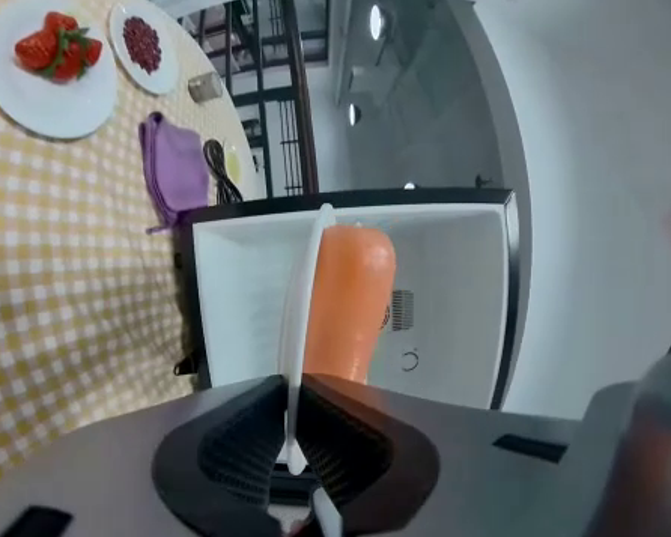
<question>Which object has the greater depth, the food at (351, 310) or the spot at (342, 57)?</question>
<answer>spot at (342, 57)</answer>
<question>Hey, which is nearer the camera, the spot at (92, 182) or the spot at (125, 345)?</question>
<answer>spot at (92, 182)</answer>
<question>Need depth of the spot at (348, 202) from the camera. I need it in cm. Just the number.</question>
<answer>24.7</answer>
